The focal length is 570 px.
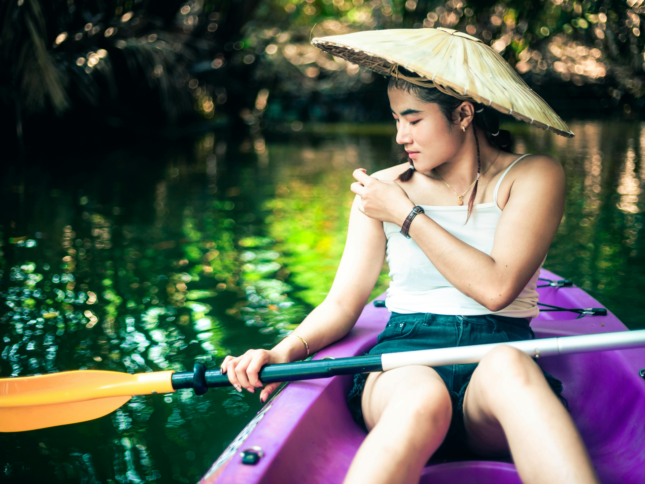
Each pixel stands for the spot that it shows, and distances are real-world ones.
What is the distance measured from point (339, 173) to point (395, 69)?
524cm

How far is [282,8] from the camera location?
12805mm

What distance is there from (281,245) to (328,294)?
7.63ft

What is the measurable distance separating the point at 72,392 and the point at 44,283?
1.69 meters

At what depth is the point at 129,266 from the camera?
340 cm

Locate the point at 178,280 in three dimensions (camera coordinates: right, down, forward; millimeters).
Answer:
(-797, 214, 3164)

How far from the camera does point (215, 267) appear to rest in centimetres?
339

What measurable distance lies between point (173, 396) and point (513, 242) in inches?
53.7

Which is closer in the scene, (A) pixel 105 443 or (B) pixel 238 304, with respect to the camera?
(A) pixel 105 443

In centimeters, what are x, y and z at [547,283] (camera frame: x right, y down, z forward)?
(86, 16, 217)

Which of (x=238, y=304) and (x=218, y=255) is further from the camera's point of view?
(x=218, y=255)

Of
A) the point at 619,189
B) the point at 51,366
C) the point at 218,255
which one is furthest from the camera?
the point at 619,189

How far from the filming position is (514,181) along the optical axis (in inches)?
52.7

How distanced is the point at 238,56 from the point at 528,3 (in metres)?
8.38

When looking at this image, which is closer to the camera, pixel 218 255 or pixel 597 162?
pixel 218 255

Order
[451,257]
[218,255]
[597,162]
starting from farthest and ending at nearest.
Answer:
[597,162] > [218,255] > [451,257]

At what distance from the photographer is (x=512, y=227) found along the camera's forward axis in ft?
4.12

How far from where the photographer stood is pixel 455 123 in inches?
53.2

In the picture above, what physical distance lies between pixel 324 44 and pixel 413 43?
9.1 inches

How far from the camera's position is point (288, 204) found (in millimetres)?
5032

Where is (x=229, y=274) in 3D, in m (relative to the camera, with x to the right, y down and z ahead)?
(-0.53, 0.18, 3.27)

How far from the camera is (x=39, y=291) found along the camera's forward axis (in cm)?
300

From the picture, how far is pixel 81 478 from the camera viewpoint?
1.62 meters
